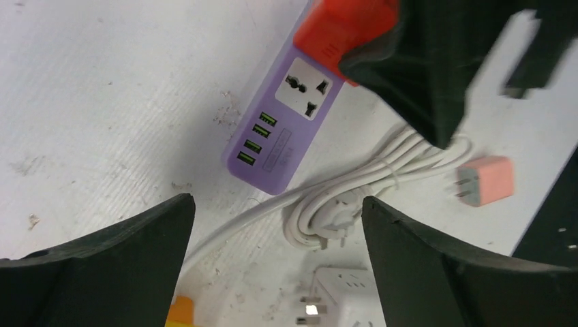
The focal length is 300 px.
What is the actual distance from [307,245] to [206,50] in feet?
0.58

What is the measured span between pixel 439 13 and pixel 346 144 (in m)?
0.18

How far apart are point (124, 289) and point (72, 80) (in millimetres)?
173

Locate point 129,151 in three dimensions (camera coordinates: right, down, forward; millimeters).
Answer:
(-113, -11, 210)

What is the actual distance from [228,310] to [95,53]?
0.720ft

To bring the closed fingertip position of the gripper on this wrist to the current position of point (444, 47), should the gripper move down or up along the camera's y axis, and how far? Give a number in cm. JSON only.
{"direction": "up", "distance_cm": 5.3}

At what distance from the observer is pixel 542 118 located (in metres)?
0.33

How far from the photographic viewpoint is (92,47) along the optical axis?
7.68 inches

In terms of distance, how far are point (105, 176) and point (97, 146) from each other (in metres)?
0.02

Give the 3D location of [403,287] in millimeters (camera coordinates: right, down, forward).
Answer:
(37, 38, 92)

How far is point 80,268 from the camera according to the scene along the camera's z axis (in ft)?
0.22

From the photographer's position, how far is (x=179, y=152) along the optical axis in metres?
0.22

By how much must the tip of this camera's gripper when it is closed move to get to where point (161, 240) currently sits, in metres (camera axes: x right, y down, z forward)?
(-0.041, 0.010, -0.041)

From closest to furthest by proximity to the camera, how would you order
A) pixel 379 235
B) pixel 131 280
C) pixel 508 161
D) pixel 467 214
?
pixel 131 280 → pixel 379 235 → pixel 508 161 → pixel 467 214

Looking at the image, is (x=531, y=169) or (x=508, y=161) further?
(x=531, y=169)

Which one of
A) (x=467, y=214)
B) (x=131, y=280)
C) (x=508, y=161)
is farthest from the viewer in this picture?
(x=467, y=214)

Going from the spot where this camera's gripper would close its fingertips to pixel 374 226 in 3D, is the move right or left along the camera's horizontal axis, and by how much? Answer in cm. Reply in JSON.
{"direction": "right", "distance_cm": 4.1}

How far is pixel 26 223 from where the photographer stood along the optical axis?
19.7 cm

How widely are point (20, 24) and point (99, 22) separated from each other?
0.04 meters

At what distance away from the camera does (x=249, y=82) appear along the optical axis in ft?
0.75

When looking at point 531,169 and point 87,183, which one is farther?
point 531,169

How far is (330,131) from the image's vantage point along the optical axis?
0.833 ft

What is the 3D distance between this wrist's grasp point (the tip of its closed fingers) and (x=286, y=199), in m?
0.10

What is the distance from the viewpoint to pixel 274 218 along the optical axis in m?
0.25

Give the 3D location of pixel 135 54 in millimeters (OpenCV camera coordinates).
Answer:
(-105, -78, 203)

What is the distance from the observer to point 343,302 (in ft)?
0.71

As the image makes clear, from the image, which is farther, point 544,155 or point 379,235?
point 544,155
